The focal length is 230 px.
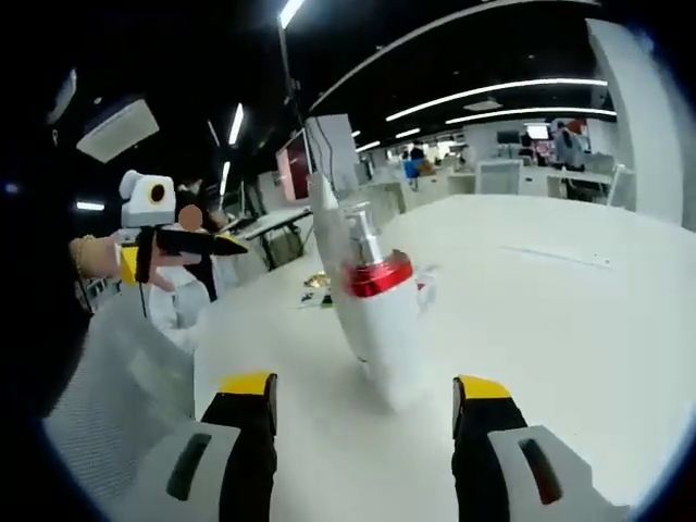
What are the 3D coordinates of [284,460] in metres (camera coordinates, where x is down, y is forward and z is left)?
(0.159, 0.133, 0.065)

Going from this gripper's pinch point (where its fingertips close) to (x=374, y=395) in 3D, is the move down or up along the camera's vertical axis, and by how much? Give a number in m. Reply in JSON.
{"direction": "down", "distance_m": 0.059}

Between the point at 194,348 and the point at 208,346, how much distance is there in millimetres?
41

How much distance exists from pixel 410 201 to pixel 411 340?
3098 mm

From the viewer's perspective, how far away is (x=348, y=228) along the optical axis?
0.391ft

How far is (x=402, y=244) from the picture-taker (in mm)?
544

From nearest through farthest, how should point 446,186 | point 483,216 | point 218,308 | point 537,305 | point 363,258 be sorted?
point 363,258
point 537,305
point 218,308
point 483,216
point 446,186

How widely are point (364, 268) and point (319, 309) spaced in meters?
0.258

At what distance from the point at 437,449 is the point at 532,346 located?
0.139m

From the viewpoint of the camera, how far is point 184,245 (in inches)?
9.32

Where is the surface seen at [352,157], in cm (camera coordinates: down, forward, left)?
(-239.8, 443.4, 19.2)

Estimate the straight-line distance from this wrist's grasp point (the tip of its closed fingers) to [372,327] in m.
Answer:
0.024

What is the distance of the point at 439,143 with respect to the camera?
4663mm

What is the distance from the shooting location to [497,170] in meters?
1.375

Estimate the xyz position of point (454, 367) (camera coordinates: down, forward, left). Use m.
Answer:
(0.092, 0.192, -0.088)

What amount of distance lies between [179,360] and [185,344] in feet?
0.209

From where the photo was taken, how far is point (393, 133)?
4778 mm

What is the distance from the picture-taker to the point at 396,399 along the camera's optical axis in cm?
15.6

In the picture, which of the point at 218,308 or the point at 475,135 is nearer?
the point at 218,308

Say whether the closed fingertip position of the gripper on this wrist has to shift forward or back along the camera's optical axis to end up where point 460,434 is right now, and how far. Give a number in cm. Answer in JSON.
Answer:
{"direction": "back", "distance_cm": 6.6}

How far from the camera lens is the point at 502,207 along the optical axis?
65.8 centimetres

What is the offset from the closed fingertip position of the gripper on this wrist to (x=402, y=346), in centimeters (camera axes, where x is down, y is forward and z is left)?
(-0.9, 0.6, -1.4)

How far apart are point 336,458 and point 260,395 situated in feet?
0.363

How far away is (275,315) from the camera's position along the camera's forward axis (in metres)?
0.374

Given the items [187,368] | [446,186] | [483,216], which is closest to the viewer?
[187,368]

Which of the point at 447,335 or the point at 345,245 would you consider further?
the point at 447,335

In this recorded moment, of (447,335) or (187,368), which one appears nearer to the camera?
(447,335)
